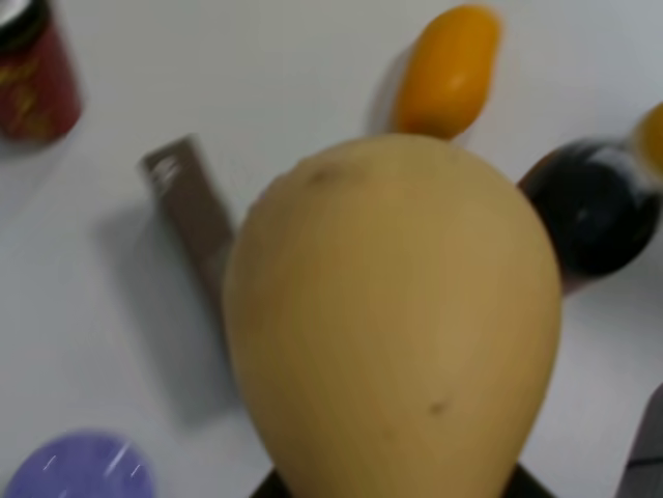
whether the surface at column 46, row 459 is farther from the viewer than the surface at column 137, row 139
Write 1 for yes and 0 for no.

0

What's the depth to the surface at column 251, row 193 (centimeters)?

43.8

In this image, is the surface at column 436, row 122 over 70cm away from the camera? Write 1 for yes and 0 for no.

0

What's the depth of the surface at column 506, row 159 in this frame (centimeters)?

47.8

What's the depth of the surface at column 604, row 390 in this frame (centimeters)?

42.5

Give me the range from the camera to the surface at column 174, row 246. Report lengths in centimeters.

41.7

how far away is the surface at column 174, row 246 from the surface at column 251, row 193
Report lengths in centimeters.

6.4

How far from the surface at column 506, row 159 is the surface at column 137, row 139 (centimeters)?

27.0

